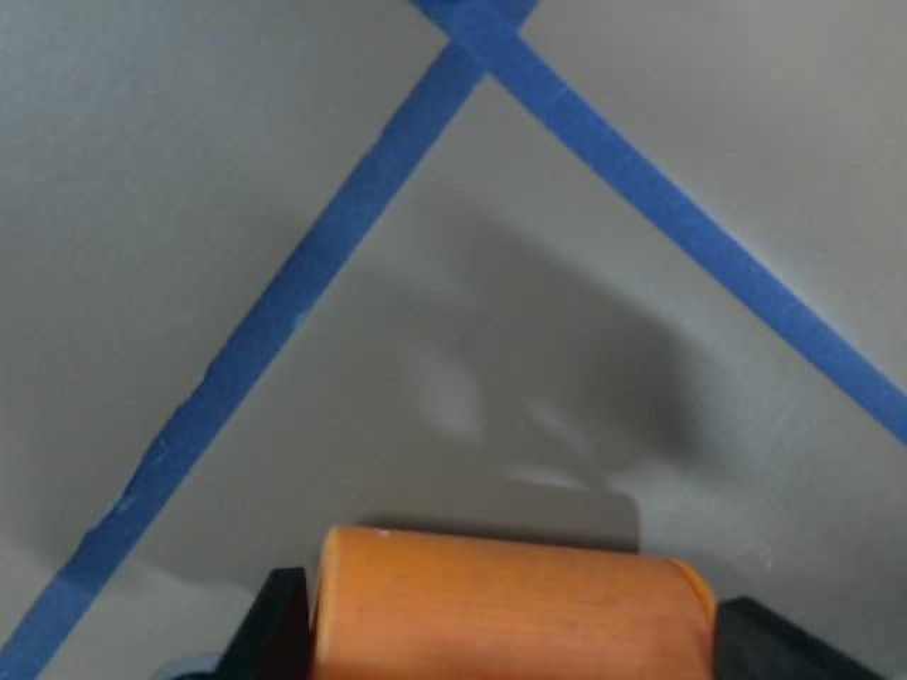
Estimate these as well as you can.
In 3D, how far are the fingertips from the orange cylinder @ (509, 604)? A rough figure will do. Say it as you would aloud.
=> Three centimetres.
